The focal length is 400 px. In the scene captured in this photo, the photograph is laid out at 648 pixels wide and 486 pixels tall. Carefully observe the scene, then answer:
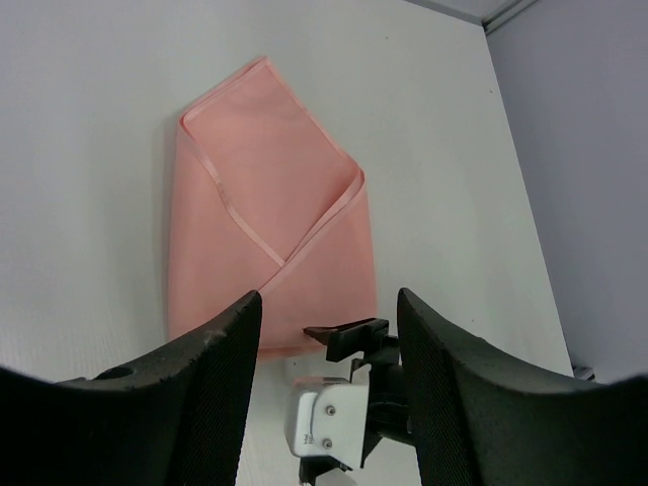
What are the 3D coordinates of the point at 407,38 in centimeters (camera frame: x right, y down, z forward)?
(12.4, -32.8, 62.8)

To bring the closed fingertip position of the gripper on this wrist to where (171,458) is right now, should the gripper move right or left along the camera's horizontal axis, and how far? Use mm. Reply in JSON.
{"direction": "left", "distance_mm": 26}

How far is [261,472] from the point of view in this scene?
376 millimetres

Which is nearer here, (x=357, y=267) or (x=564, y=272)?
(x=357, y=267)

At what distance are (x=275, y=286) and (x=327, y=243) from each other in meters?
0.084

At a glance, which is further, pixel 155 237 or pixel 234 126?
pixel 234 126

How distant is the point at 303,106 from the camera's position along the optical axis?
18.95 inches

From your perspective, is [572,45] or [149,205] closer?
[149,205]

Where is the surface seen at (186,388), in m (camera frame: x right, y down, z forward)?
(-0.027, 0.027, 0.075)

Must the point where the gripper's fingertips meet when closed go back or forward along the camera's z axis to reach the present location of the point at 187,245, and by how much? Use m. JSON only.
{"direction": "forward", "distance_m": 0.225}

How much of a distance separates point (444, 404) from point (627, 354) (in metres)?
0.840

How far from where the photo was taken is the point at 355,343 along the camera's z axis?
317 mm

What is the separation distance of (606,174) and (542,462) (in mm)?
815

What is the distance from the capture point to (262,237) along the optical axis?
0.421 metres

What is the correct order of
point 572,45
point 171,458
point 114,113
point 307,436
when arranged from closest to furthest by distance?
1. point 171,458
2. point 307,436
3. point 114,113
4. point 572,45

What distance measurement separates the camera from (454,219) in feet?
2.001

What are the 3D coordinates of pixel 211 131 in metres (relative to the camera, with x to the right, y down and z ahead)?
(-0.123, -0.118, 0.409)

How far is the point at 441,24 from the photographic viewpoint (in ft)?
2.276

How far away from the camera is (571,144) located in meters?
0.738

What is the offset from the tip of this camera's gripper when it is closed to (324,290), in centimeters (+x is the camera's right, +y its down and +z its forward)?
(-0.4, 3.3, 30.3)

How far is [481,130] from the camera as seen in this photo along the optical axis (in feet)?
2.297

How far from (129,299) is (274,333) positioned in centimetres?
14.1

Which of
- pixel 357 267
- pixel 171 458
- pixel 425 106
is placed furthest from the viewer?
pixel 425 106

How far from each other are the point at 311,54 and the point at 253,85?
0.108 meters

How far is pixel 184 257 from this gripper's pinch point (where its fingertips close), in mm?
258

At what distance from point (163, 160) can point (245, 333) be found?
30.5 centimetres

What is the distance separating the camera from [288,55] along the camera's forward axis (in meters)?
0.485
